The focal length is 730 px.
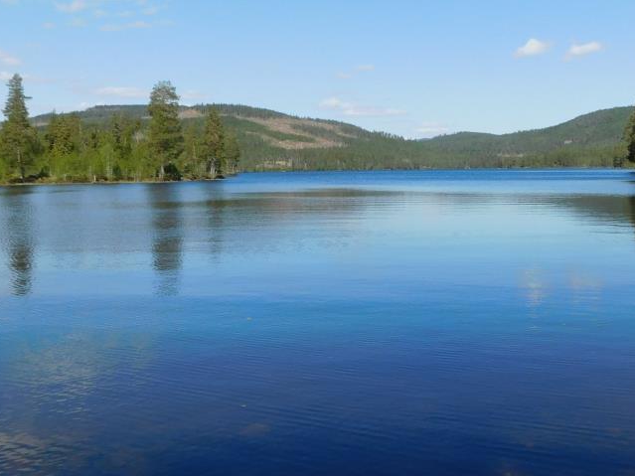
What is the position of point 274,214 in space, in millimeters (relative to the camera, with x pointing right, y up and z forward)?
(-3873, 2285, 70469)

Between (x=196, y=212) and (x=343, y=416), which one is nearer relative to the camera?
(x=343, y=416)

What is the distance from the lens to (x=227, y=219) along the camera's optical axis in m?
64.9

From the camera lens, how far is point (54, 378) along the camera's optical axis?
1704 cm

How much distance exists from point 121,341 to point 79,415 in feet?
19.5

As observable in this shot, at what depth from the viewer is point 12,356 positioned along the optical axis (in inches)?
753

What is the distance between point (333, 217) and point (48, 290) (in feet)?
128

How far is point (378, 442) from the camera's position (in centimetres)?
1207

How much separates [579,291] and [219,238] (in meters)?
28.0

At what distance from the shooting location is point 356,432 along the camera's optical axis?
12.6 metres

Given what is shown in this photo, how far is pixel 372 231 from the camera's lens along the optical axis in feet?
167

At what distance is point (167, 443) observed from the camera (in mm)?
12726

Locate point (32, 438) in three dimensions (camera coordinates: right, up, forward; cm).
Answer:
(-480, -341, 1334)

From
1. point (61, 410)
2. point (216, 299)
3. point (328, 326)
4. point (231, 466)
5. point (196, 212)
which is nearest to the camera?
point (231, 466)

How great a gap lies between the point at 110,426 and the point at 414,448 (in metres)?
5.55

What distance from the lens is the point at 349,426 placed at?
12890 mm

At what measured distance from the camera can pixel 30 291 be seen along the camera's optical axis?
28.7 meters

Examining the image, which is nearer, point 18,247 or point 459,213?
point 18,247

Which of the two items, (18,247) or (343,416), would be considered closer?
(343,416)

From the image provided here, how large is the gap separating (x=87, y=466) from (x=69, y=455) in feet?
2.21

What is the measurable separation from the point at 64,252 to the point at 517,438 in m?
33.6

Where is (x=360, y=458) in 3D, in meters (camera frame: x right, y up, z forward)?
(0.69, -3.39, 11.45)

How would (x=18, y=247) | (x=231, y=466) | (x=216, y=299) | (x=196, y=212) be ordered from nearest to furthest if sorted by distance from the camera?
1. (x=231, y=466)
2. (x=216, y=299)
3. (x=18, y=247)
4. (x=196, y=212)
